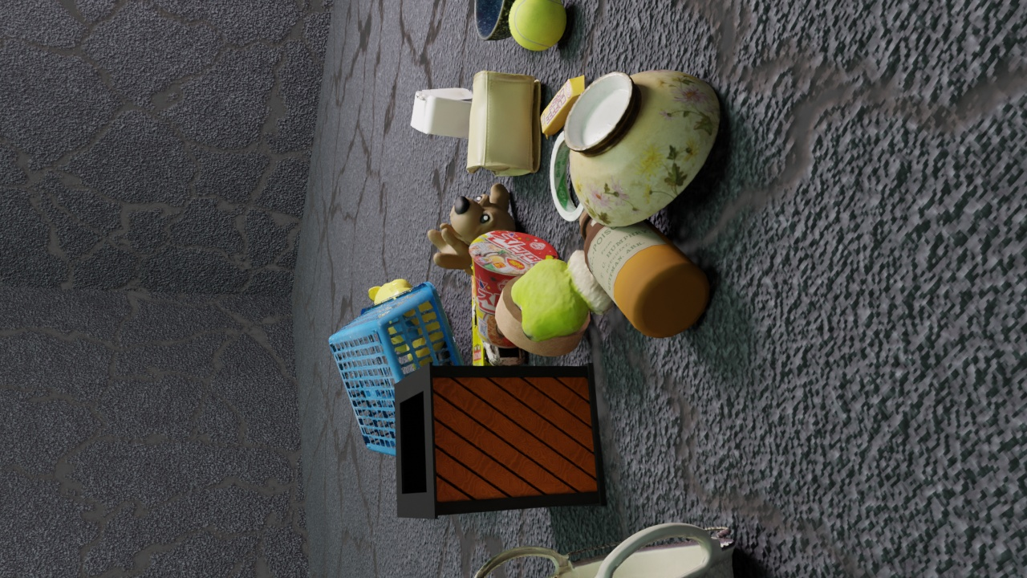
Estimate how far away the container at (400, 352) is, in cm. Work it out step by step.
Endpoints: (347, 324), (395, 454)
Real size ≈ 21.0 cm
Apparent size = √((395 − 347)² + (454 − 324)²) = 139 px
Focal length ≈ 740 px
Depth = focal length × real size / apparent size = 740 × 21.0 / 139 = 111.8 cm
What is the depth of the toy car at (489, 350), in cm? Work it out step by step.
Endpoints: (475, 305), (475, 365)
Real size ≈ 7.5 cm
Apparent size = 365 − 305 = 60 px
Depth = focal length × real size / apparent size = 740 × 7.5 / 60 = 92.5 cm
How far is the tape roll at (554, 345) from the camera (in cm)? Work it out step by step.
Endpoints: (496, 306), (580, 343)
Real size ≈ 9.4 cm
Apparent size = √((580 − 496)² + (343 − 306)²) = 92 px
Depth = focal length × real size / apparent size = 740 × 9.4 / 92 = 75.6 cm
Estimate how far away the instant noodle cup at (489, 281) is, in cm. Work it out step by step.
Endpoints: (511, 230), (511, 347)
Real size ≈ 13.5 cm
Apparent size = 347 − 230 = 117 px
Depth = focal length × real size / apparent size = 740 × 13.5 / 117 = 85.4 cm
